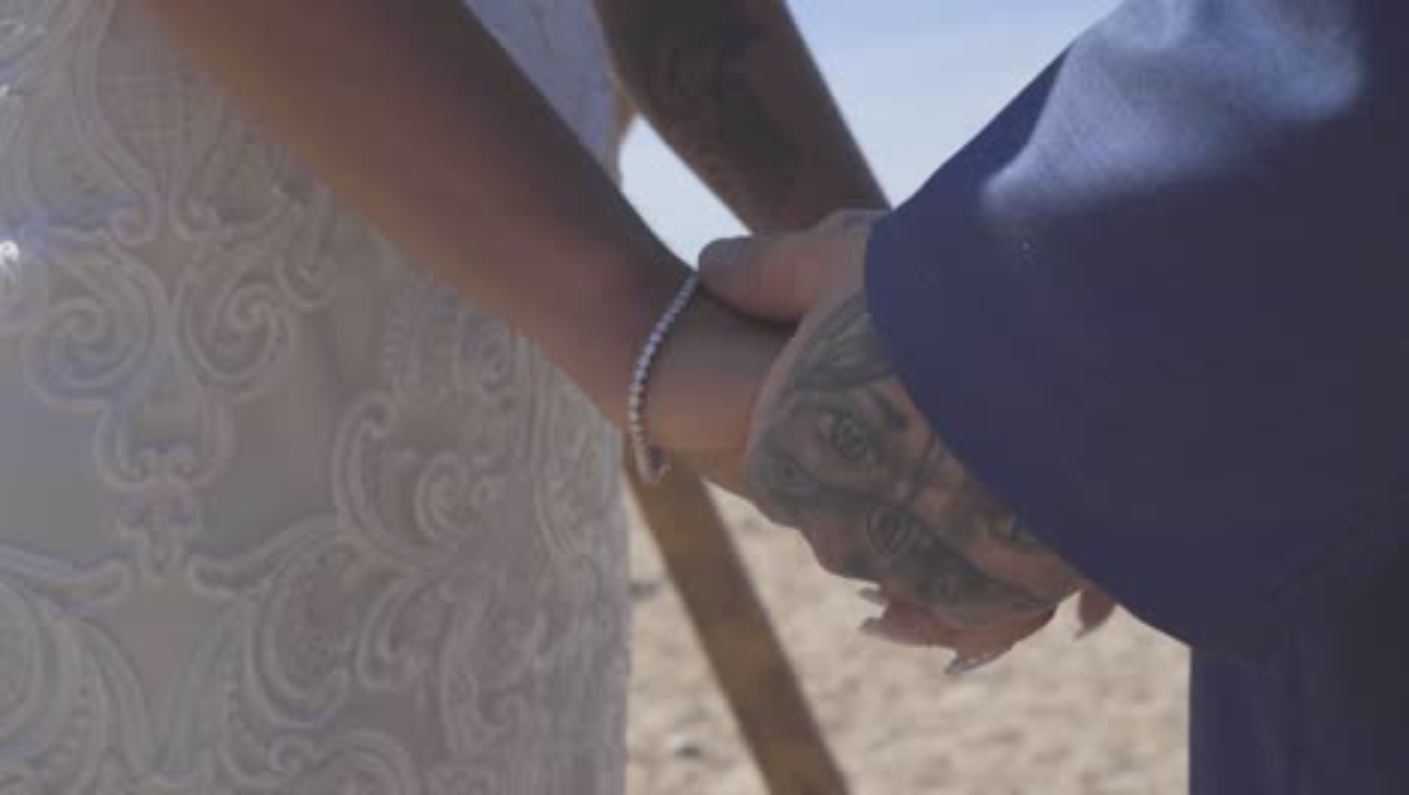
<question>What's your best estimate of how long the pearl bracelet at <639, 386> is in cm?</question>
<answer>The true length of the pearl bracelet at <639, 386>, not its pixel size, is 6.6cm.</answer>
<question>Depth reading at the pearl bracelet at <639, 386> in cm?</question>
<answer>From the lens, the pearl bracelet at <639, 386> is about 117.8cm away.</answer>
